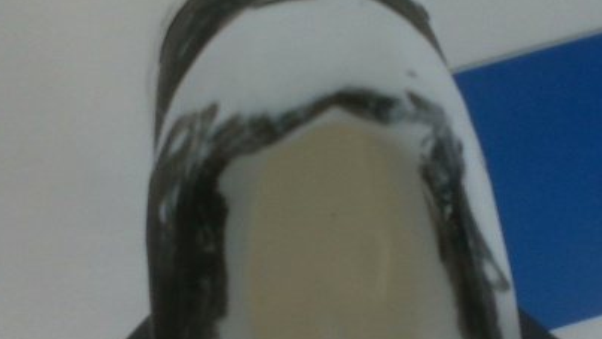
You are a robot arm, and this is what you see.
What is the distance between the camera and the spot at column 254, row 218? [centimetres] 8.4 centimetres
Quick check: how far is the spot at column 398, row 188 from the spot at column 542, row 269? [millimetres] 161 millimetres
